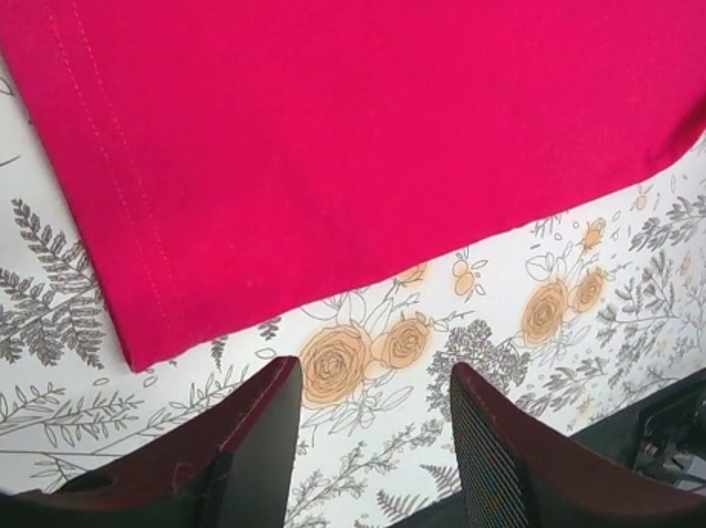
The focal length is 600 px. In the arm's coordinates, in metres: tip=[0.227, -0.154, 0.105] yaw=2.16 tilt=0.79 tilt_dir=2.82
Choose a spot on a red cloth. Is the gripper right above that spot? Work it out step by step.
Red cloth: at (284, 114)
Spot straight below the gripper: (218, 268)
Gap right in the picture ~ 0.029 m
Gap up in the picture ~ 0.050 m
Picture right, in the arm's axes = (cos(yaw), sin(yaw)) = (cos(2.16), sin(2.16)) = (-0.556, 0.831)
Picture up, in the arm's axes = (-sin(yaw), cos(yaw)) = (-0.831, -0.556)
Move = gap right * picture right + gap up * picture up = 0.029 * (-0.556, 0.831) + 0.050 * (-0.831, -0.556) = (-0.058, -0.004) m
Goal = tip + move = (0.227, -0.154) + (-0.058, -0.004) = (0.169, -0.158) m
Distance to move = sqrt((-0.058)**2 + (-0.004)**2) = 0.058 m
Lined up (within 0.02 m)? 0.058 >= 0.02, so no
